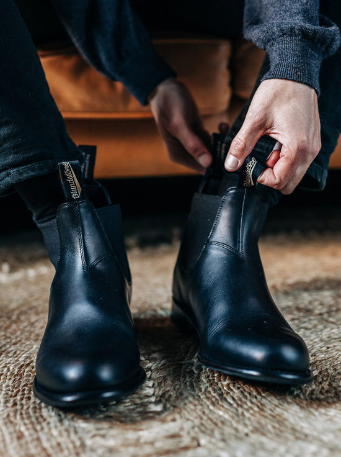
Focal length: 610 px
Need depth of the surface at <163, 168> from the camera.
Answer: It's about 121.9 centimetres away.
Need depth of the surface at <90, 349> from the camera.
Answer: It's about 60.7 centimetres away.
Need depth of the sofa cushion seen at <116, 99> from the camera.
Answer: It's about 107.9 centimetres away.
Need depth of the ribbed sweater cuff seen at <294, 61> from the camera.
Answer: It's about 67.8 centimetres away.
